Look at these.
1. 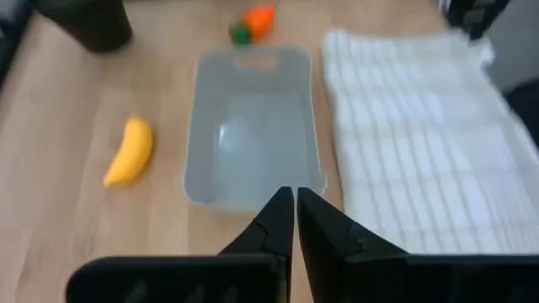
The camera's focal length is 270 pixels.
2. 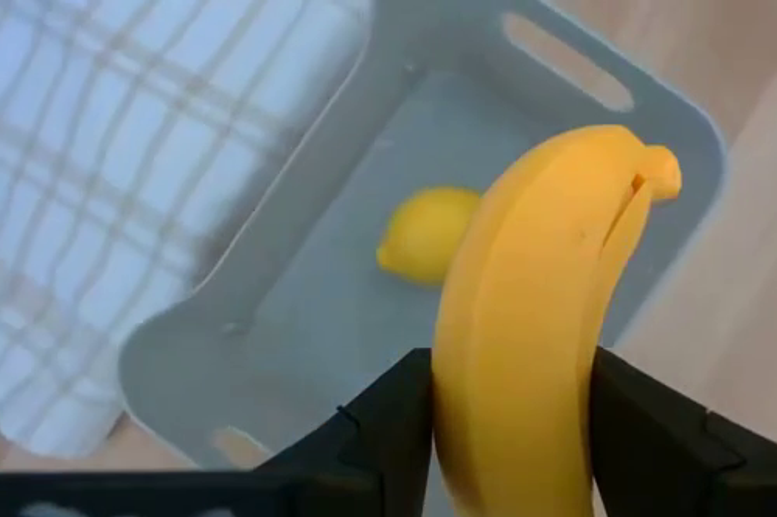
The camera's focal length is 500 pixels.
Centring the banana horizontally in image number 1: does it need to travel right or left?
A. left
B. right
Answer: B
